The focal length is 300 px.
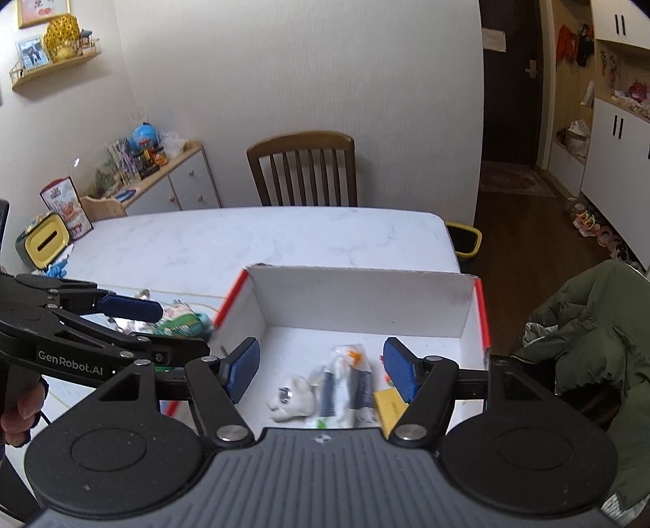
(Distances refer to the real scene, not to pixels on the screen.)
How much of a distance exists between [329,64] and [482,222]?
140.7 centimetres

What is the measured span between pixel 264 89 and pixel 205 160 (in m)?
0.47

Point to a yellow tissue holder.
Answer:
(45, 244)

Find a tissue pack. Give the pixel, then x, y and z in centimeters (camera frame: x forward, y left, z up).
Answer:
[345,386], at (28.2, -2.3, -11.2)

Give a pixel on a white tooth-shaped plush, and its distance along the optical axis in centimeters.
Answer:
[293,398], 30.7 centimeters

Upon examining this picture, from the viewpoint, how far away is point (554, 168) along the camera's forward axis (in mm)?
2057

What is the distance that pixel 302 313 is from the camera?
0.40 metres

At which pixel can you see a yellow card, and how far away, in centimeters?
(388, 402), 28.4 centimeters

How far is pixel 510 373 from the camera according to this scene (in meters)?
0.08

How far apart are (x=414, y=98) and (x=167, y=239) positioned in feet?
3.34

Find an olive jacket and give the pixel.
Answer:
(589, 325)

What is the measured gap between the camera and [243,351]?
0.380ft

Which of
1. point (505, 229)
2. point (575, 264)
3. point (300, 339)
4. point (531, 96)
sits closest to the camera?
point (300, 339)

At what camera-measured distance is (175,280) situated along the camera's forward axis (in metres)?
0.55

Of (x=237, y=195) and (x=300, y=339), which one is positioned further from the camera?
(x=237, y=195)

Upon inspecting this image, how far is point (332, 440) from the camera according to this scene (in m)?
0.05

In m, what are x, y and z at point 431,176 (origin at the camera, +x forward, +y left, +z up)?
(1.229, -0.479, 0.413)

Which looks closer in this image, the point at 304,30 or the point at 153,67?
the point at 304,30

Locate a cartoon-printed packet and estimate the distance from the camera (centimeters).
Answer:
(183,319), 39.3 centimeters

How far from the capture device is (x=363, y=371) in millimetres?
323

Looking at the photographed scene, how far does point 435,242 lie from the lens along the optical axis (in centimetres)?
52.4

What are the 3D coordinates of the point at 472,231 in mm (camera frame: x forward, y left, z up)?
(1249, -679, 178)

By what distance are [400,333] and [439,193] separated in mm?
1075
